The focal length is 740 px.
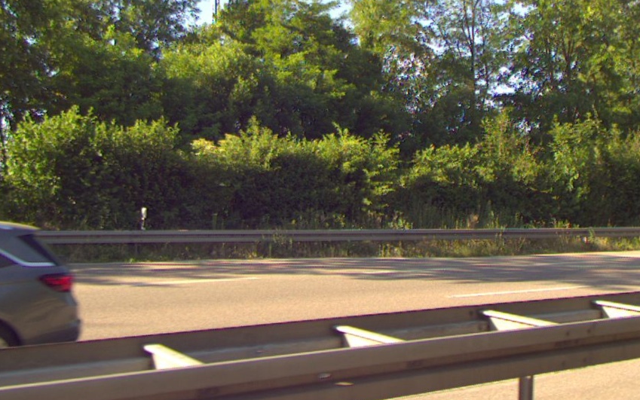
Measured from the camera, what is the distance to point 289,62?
3978 centimetres

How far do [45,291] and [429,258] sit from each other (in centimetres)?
1401

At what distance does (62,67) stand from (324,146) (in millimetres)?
15611

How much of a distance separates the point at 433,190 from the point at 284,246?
732 cm

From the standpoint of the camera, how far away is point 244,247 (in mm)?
20403

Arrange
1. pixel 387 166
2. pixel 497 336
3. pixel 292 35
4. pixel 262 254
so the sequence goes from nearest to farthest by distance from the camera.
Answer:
pixel 497 336 → pixel 262 254 → pixel 387 166 → pixel 292 35

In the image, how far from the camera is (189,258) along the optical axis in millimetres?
7691

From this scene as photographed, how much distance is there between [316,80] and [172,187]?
19916 millimetres

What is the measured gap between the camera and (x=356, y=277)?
596 inches

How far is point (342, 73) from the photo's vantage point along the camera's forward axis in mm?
44335

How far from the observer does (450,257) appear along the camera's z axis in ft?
66.2

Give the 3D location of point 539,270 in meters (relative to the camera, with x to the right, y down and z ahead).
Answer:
(4.98, 1.54, 17.58)

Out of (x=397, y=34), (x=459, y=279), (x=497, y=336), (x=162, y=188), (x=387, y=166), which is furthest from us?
(x=397, y=34)

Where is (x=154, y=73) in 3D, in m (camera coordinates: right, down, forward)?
(-7.93, -5.84, 34.89)

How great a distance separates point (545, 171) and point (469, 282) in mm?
15670

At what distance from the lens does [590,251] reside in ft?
76.7

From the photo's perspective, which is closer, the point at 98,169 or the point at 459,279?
the point at 459,279

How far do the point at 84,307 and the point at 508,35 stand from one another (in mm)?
57750

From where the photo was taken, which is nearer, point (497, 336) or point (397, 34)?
point (497, 336)

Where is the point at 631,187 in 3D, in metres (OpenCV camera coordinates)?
(12.83, -0.49, 32.19)

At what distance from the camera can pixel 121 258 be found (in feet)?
23.5

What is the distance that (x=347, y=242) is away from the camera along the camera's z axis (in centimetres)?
2171

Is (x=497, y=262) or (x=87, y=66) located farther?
(x=87, y=66)
